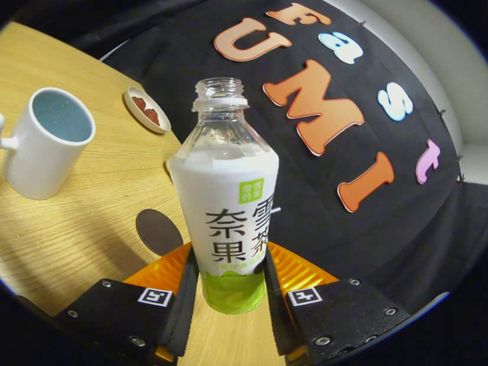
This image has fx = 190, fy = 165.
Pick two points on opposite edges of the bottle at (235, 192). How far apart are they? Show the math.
Real size ≈ 4.9 cm
Edge pixels: (182, 208), (275, 181)
Size in the image = √((275 − 182)² + (208 − 181)²) = 97 px
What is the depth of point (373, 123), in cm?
57.1
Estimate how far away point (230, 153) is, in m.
0.083
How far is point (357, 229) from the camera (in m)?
0.598
